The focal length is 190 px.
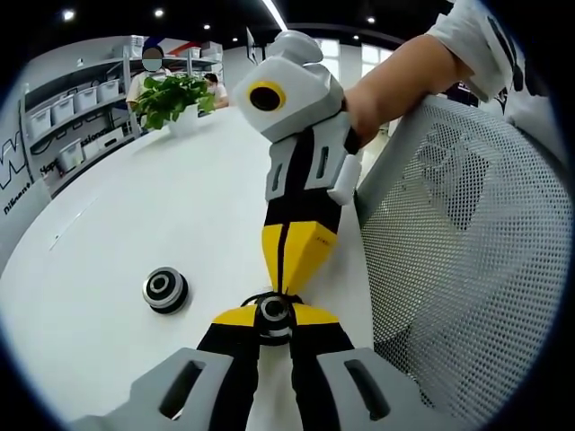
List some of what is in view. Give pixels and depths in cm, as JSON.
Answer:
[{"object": "small metal wheel", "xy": [274, 311], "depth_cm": 12.4}]

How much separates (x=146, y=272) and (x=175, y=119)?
2.233ft

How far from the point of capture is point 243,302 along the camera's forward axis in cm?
14.3

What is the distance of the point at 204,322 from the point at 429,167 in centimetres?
26.6

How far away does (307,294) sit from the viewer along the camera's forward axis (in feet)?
0.489

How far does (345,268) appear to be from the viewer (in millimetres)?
168

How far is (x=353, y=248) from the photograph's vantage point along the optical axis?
0.187 meters

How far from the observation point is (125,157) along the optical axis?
55.7 cm

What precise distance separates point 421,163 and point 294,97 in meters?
0.166

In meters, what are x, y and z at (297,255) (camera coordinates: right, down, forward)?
(0.009, 0.021, 0.108)

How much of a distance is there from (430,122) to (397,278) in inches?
7.36

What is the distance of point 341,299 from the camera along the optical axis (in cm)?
14.3

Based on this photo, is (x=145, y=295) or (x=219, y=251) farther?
(x=219, y=251)

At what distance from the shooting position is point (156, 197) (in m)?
0.275

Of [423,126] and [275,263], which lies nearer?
[275,263]

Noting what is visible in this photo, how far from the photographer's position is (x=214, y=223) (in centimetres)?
22.1

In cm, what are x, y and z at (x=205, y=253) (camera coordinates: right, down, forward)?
(-8.0, 3.5, 18.3)

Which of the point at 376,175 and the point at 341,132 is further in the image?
the point at 376,175
